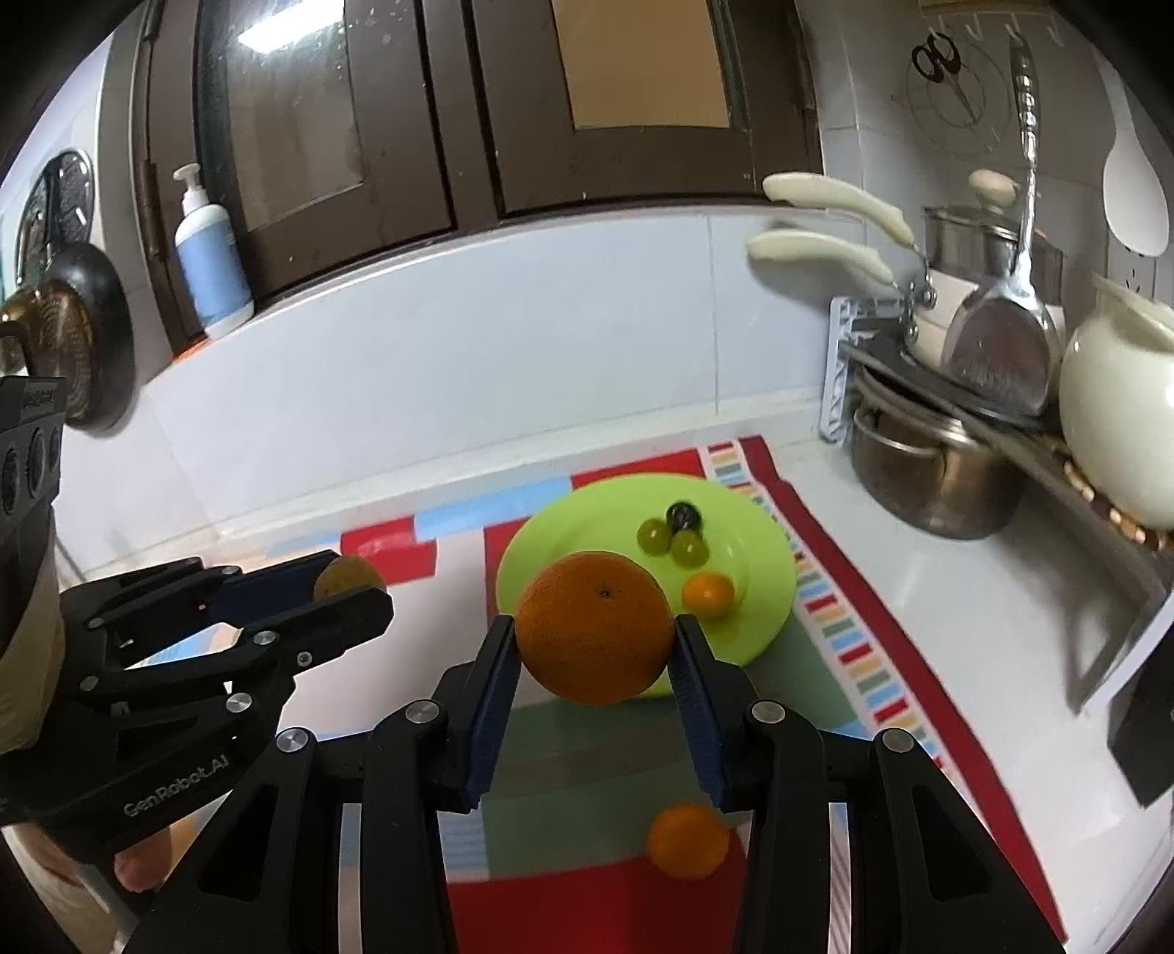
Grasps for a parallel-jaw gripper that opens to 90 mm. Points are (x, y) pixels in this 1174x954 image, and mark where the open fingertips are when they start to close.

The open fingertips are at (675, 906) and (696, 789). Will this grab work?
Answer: Yes

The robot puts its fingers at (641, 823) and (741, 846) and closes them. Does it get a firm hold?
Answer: Yes

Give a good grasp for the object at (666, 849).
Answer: [[630, 833], [744, 858]]

